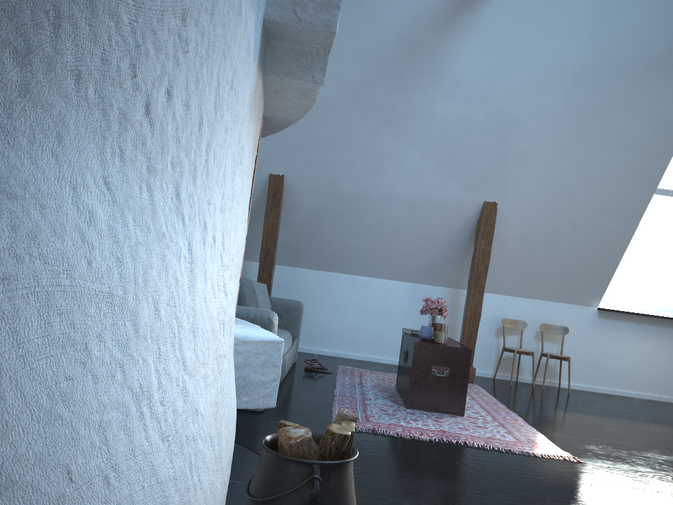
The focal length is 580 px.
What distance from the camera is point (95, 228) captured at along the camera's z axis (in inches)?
32.1

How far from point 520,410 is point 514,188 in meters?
2.23

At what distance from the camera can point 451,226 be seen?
6194 mm

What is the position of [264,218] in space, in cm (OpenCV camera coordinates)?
(-75, -35, 607)

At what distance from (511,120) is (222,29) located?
4689 millimetres

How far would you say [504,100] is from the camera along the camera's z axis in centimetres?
531

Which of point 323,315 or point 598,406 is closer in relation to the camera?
point 598,406

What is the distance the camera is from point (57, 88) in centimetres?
80

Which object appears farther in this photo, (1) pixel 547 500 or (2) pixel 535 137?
(2) pixel 535 137

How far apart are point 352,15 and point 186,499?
15.7 feet

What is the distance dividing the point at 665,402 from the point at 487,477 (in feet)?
15.7

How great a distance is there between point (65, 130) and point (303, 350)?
6.02m

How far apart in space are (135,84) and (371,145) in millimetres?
4888

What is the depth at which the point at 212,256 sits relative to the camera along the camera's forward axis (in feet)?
3.91

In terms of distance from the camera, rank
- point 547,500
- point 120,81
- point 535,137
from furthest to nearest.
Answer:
point 535,137
point 547,500
point 120,81

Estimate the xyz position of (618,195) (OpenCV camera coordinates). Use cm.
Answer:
(279, -56, 577)

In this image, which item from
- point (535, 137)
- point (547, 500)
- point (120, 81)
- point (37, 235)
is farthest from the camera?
point (535, 137)

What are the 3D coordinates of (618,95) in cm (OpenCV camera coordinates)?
(251, -139, 518)

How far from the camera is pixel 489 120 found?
5436 mm

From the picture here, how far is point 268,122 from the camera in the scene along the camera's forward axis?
2071 mm

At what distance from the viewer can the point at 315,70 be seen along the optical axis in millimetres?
1590

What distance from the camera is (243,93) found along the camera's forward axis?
4.44ft

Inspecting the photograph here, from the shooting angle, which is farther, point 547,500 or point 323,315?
point 323,315
